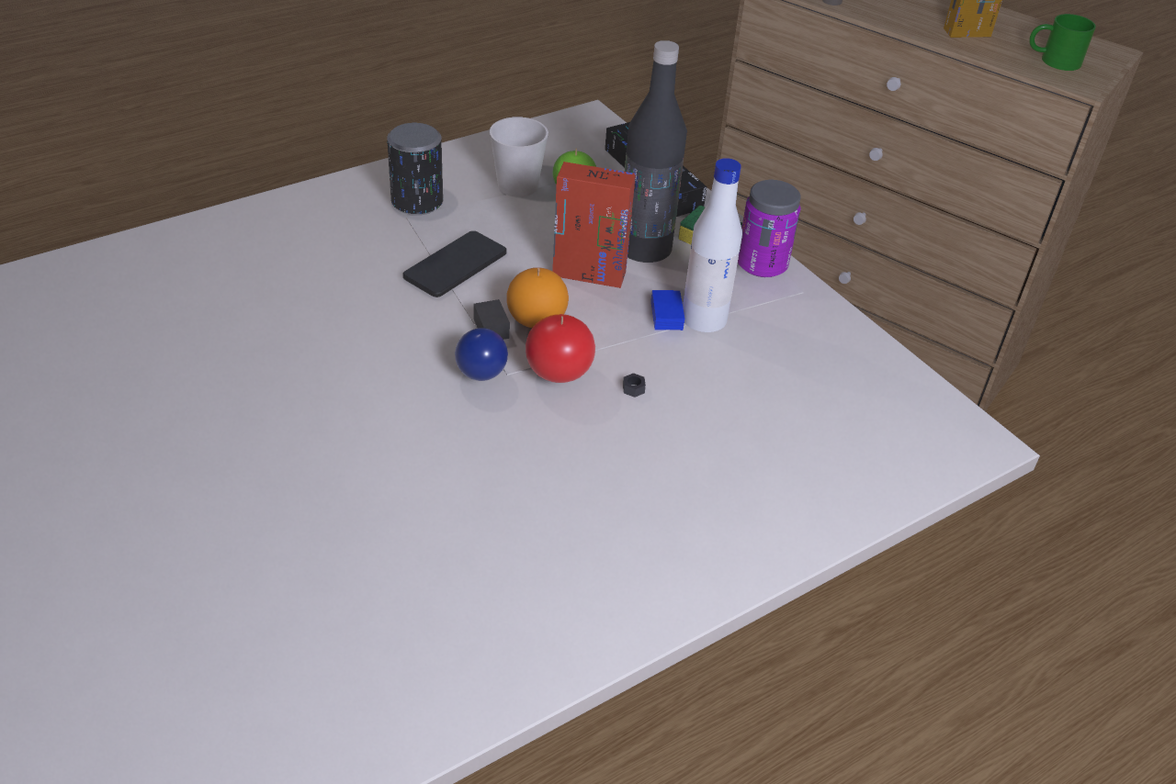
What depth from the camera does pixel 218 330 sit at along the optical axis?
1496 mm

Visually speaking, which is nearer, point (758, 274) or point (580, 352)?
point (580, 352)

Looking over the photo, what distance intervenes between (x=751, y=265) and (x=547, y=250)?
28.0 centimetres

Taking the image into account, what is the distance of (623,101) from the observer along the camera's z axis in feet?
12.553

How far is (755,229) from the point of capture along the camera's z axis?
5.206 ft

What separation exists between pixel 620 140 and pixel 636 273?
280 millimetres

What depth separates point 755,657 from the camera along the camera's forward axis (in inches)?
90.02

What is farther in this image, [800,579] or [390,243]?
[390,243]

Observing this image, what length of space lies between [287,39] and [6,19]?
0.932 m

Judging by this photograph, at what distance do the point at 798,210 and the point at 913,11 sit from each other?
113.5 cm

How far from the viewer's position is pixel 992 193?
2.463 m

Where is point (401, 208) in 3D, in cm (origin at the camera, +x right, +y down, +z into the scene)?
(-26.4, -25.9, 169.3)

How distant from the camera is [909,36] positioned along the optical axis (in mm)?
2407

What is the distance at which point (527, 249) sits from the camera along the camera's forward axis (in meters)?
1.655

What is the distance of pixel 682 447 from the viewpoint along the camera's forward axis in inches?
54.71

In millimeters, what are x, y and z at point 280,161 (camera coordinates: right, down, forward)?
(-886, -666, 3459)

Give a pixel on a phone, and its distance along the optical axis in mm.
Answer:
[454, 263], 1607 mm

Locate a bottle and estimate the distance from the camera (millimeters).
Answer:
(714, 253), 1460 millimeters

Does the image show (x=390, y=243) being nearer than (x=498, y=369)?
No
